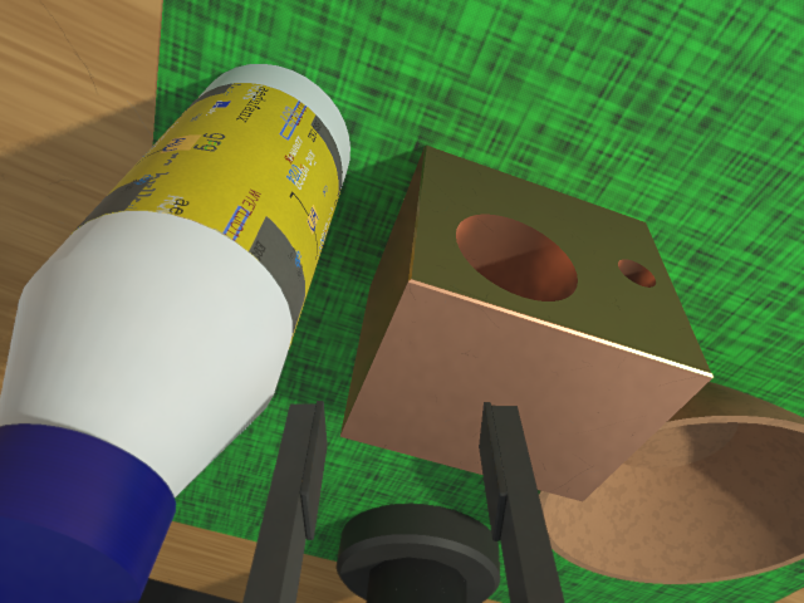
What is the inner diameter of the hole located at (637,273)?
1 cm.
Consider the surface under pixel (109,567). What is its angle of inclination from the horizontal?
1°.
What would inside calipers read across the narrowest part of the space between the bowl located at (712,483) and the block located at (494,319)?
1 cm.
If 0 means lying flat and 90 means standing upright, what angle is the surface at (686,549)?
59°.
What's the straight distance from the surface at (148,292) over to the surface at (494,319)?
7 cm.
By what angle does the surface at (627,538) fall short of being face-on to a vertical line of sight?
57°.
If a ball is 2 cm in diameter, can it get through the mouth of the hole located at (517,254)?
Yes.
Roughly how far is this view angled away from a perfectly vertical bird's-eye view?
41°.
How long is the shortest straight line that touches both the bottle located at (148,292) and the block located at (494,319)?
2 cm.
